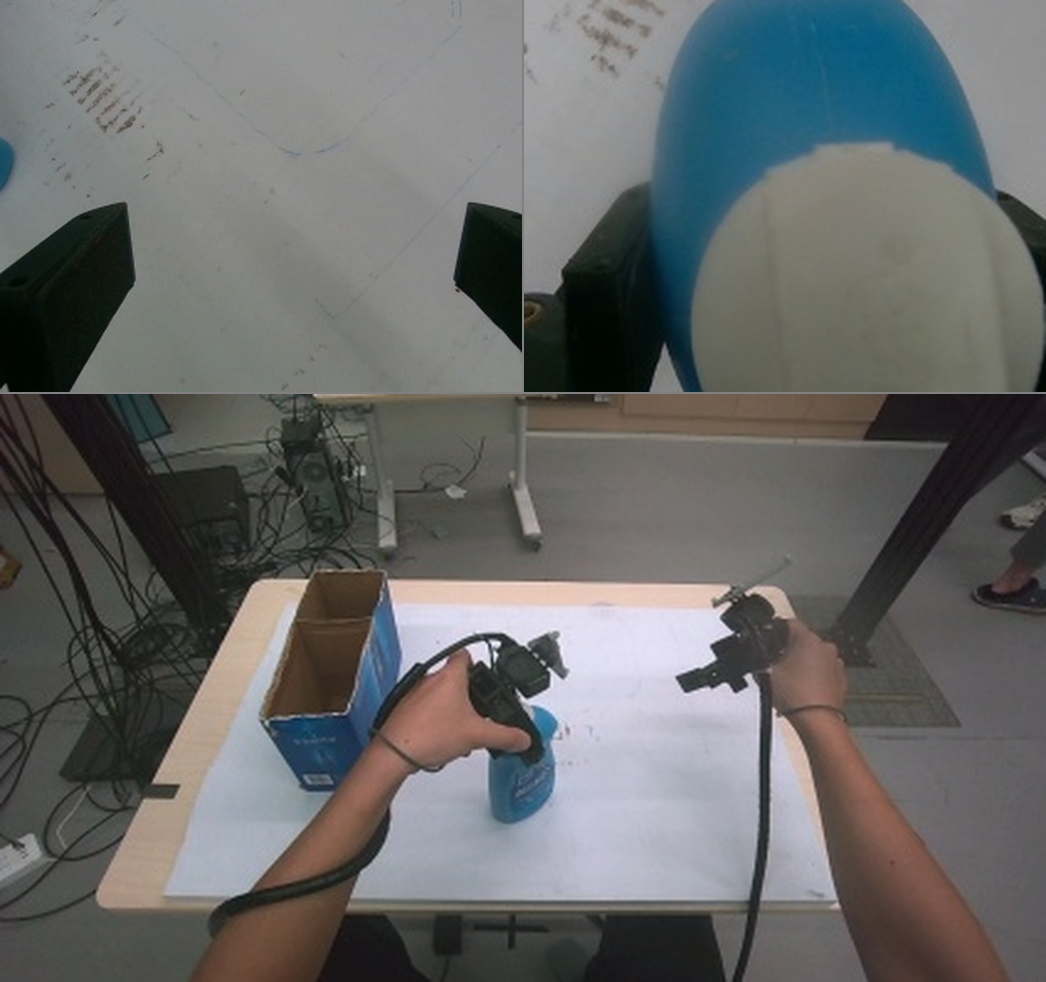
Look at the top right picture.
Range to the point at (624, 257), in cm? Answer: 7.5 centimeters
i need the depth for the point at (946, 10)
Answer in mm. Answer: 234 millimeters
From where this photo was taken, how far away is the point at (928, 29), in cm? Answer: 23.3 centimeters
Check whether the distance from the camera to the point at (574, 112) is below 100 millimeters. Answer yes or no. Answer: no
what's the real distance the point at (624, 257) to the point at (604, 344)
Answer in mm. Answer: 13 millimeters
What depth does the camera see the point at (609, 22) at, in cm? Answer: 22.6 centimeters
